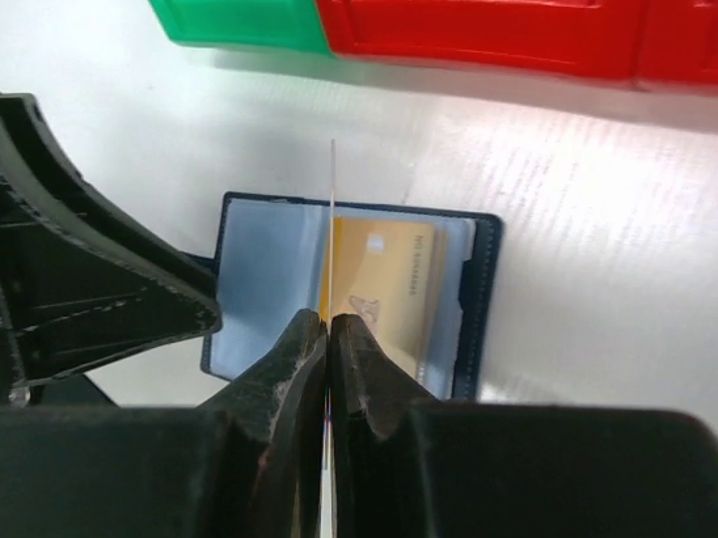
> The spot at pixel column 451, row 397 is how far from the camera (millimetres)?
210 mm
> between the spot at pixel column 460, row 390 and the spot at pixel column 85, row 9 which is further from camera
The spot at pixel column 85, row 9
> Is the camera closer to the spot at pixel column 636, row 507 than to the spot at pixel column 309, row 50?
Yes
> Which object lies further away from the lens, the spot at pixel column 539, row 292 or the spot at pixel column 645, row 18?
The spot at pixel column 539, row 292
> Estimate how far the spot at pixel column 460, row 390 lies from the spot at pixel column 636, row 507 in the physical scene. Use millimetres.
183 mm
